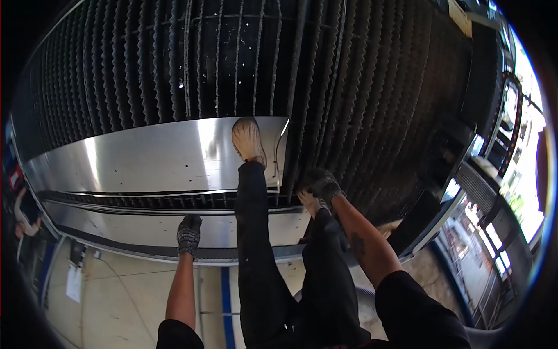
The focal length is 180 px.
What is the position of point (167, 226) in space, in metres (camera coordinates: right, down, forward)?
(-0.759, 0.377, 1.031)

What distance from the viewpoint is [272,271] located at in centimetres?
44.7

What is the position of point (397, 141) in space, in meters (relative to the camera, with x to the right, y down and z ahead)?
(0.831, -0.210, 1.023)

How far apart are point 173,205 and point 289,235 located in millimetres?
870

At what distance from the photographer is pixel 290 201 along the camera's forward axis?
1146 mm

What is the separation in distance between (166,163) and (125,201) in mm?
566

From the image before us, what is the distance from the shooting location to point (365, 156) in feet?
3.381

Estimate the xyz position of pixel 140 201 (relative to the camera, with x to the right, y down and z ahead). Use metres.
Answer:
(-0.928, 0.198, 0.947)

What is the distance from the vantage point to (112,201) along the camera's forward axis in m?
0.889

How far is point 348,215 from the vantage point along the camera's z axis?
407 millimetres

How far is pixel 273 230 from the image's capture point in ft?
4.292

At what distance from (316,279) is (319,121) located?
69.9cm

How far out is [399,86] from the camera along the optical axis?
749 mm

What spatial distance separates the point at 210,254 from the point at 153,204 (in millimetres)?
815

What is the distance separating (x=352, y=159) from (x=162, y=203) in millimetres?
1227

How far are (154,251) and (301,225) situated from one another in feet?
4.733

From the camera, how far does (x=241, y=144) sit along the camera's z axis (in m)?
0.746

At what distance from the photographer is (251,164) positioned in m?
0.752
